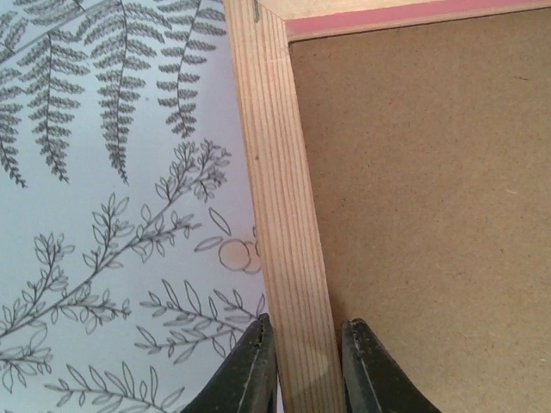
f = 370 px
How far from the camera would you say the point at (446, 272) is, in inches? 4.1 in
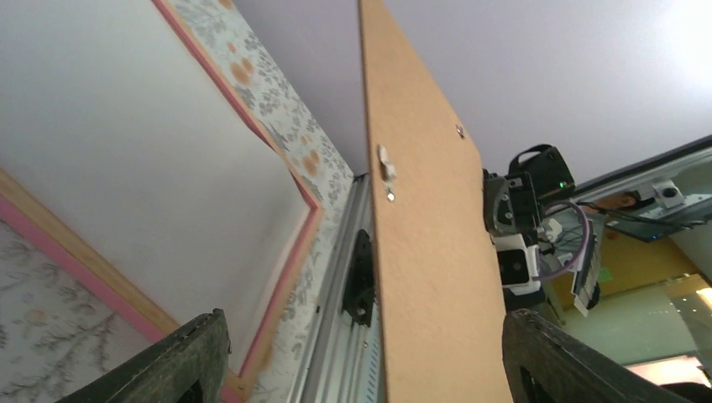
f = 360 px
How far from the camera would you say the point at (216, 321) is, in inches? 3.5 in
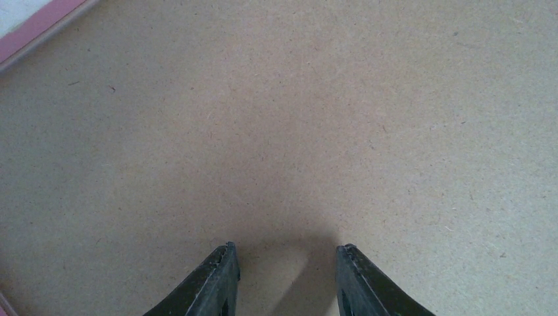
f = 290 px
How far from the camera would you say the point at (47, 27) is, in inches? 4.4 in
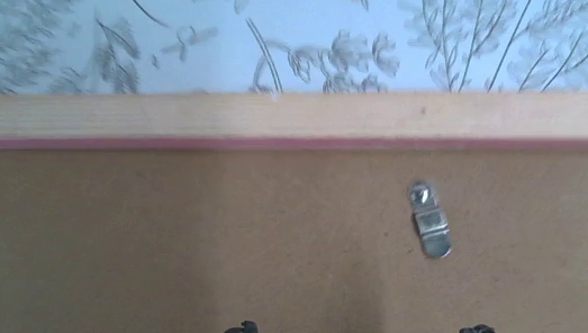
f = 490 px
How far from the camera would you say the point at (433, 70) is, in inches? 6.4 in
